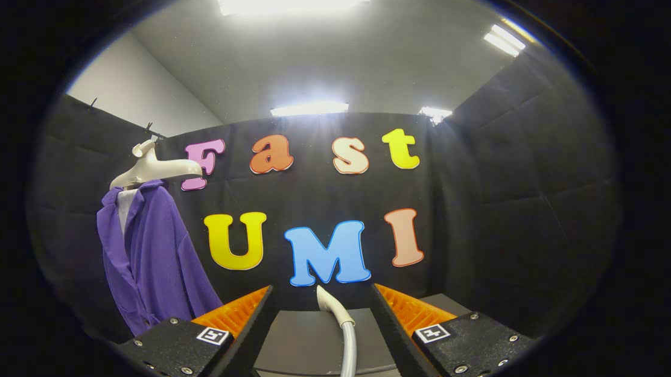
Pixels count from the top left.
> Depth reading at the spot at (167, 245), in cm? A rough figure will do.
roughly 25 centimeters
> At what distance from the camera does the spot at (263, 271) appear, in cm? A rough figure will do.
roughly 70 centimeters
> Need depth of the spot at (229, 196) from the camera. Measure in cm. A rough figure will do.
roughly 81 centimeters
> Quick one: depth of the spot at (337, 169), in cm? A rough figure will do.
roughly 91 centimeters
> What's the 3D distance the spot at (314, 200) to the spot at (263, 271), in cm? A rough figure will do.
roughly 41 centimeters
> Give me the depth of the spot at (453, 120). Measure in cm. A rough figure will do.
roughly 79 centimeters
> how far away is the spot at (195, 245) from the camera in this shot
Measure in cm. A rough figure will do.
roughly 70 centimeters
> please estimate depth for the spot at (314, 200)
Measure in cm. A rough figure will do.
roughly 84 centimeters
